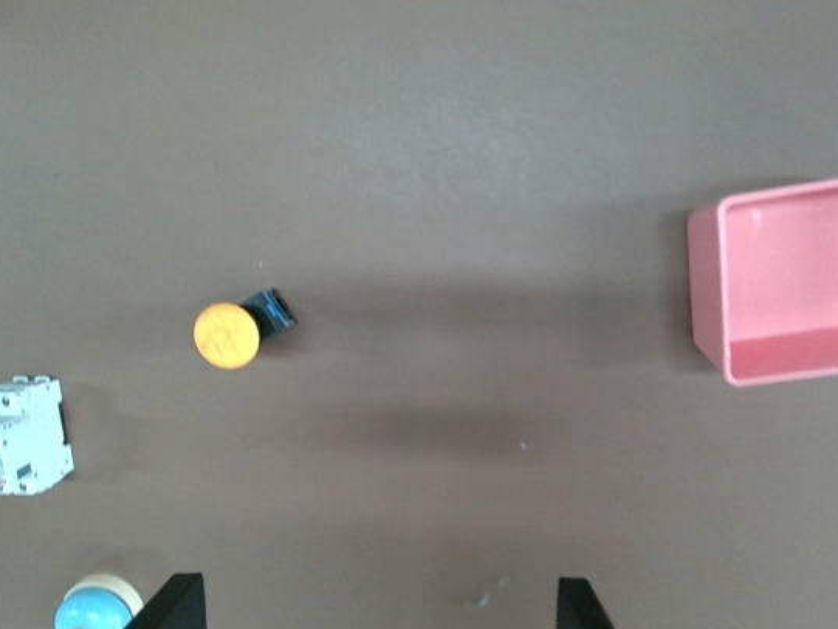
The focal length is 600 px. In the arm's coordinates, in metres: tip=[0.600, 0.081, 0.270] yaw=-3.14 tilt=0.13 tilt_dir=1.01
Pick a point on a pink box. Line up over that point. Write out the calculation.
Pink box: pixel (810, 279)
Going straight down, the gripper lands at: (433, 372)
Gap right in the picture ≈ 0.253 m
Gap up in the picture ≈ 0.067 m
Picture right, in the arm's axes = (cos(yaw), sin(yaw)) = (cos(-3.14), sin(-3.14)) = (-1.000, -0.002)
Picture up, in the arm's axes = (-sin(yaw), cos(yaw)) = (0.002, -1.000)
Move = gap right × picture right + gap up × picture up = 0.253 × (-1.000, -0.002) + 0.067 × (0.002, -1.000) = (-0.253, -0.068) m
Goal = tip + move = (0.600, 0.081) + (-0.253, -0.068) = (0.347, 0.013) m
Distance to move = √((-0.253)² + (-0.068)²) = 0.262 m
Lined up before moving (within 0.02 m)? 0.262 ≥ 0.02, so no
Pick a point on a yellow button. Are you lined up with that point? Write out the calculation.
Yellow button: pixel (226, 335)
Going straight down, the gripper lands at: (433, 372)
Gap right in the picture ≈ -0.118 m
Gap up in the picture ≈ 0.040 m
Picture right, in the arm's axes = (cos(yaw), sin(yaw)) = (cos(-3.14), sin(-3.14)) = (-1.000, -0.002)
Picture up, in the arm's axes = (-sin(yaw), cos(yaw)) = (0.002, -1.000)
Move = gap right × picture right + gap up × picture up = -0.118 × (-1.000, -0.002) + 0.040 × (0.002, -1.000) = (0.118, -0.040) m
Goal = tip + move = (0.600, 0.081) + (0.118, -0.040) = (0.718, 0.041) m
Distance to move = √(0.118² + (-0.040)²) = 0.125 m
Lined up (within 0.02 m)? 0.125 ≥ 0.02, so no
